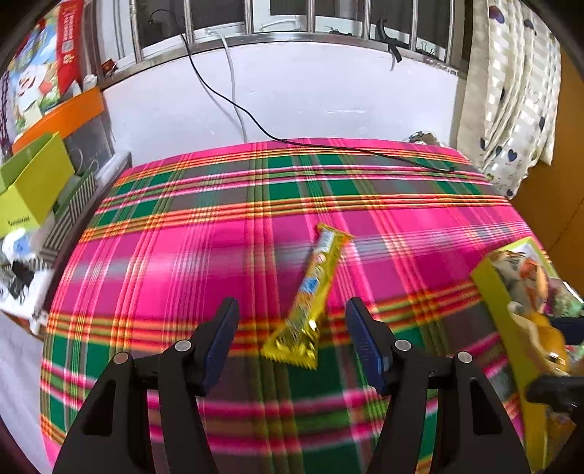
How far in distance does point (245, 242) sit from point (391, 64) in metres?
0.576

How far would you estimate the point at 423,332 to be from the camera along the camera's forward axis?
15.1 cm

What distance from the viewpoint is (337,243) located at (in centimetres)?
18.8

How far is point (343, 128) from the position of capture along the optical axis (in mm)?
528

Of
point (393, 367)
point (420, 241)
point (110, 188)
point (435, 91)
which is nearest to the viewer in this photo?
point (393, 367)

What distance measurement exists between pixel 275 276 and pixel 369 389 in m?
0.121

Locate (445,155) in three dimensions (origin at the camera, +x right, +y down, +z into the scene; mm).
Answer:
(343, -198, 379)

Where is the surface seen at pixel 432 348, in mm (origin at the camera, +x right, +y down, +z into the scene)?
(115, 84, 141)

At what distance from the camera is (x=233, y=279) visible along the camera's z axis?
0.190 m

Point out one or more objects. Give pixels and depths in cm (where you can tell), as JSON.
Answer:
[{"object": "black cable", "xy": [333, 147]}, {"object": "long yellow snack bar", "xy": [310, 295], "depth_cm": 15.4}, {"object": "curtain", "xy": [511, 91]}, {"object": "plaid tablecloth", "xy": [204, 255], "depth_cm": 20.7}]

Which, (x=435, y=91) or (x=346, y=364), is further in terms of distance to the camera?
(x=435, y=91)

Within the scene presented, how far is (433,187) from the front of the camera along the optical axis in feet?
0.941

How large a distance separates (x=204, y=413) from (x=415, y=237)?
257 millimetres

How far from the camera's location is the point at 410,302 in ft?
0.558

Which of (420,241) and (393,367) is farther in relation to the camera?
(420,241)

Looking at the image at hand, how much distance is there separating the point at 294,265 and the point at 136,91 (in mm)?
577

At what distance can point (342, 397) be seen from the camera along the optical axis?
0.412 feet

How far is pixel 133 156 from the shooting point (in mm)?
489
